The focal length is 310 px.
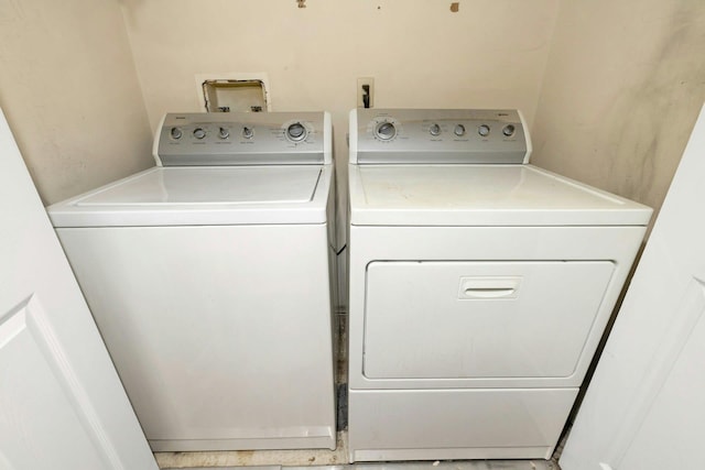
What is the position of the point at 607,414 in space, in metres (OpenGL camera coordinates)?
(0.72, -0.50, -0.86)

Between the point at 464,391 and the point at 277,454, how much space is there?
0.75 meters

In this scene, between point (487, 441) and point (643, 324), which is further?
point (487, 441)

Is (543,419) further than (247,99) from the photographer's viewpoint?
No

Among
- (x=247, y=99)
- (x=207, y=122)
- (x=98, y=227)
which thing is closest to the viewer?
(x=98, y=227)

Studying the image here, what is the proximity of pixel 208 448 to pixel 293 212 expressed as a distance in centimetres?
102

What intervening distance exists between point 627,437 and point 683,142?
81 cm

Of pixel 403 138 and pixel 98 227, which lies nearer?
pixel 98 227

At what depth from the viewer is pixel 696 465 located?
1.99 feet

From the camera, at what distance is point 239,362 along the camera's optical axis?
92 centimetres

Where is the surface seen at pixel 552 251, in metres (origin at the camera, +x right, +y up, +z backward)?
(0.49, -0.04, -0.75)

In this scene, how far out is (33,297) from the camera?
60cm

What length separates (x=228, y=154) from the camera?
120cm

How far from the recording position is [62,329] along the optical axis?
0.67 metres

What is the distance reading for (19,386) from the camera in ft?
1.89

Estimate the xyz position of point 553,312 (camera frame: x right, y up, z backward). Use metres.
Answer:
(0.54, -0.21, -0.82)

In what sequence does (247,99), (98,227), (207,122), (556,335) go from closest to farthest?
(98,227)
(556,335)
(207,122)
(247,99)

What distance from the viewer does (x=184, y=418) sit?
1039 mm

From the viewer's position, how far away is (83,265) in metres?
0.77

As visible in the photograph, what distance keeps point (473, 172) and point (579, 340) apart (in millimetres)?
611

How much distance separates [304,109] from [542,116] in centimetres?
113

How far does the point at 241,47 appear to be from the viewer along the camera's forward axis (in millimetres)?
1354

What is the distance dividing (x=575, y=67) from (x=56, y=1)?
6.11 feet
